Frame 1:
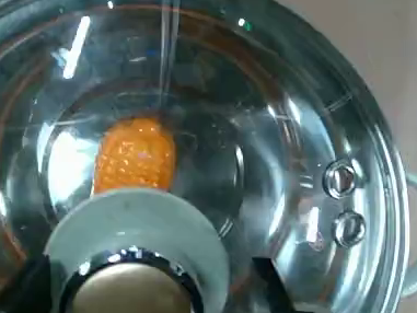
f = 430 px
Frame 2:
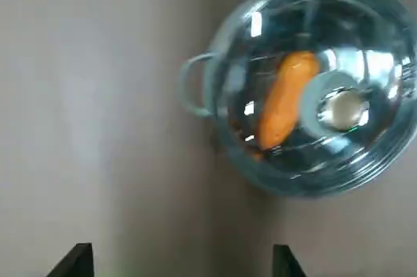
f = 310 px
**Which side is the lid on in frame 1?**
left

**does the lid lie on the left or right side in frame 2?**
right

